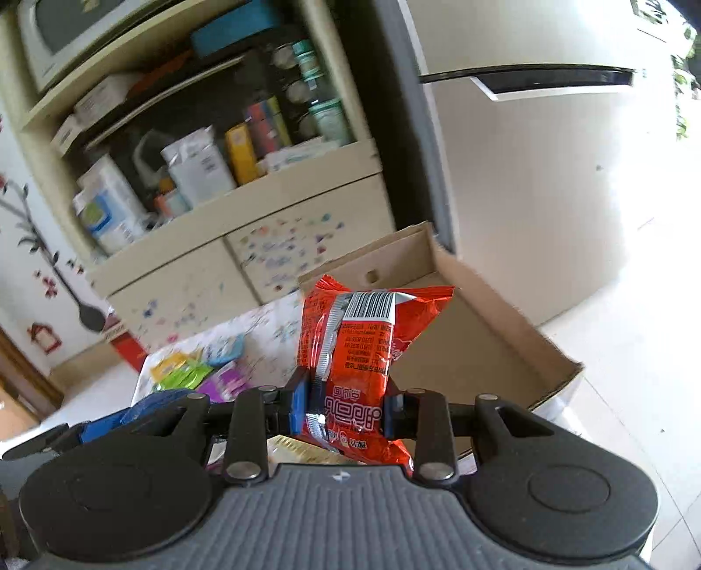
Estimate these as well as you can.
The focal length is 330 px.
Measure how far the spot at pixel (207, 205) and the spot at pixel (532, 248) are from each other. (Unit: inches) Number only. 21.8
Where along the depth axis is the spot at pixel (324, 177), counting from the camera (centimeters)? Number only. 47.1
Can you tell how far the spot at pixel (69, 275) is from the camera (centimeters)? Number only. 86.6
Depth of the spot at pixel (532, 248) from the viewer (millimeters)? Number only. 510
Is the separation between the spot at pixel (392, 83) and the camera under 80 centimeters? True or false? true
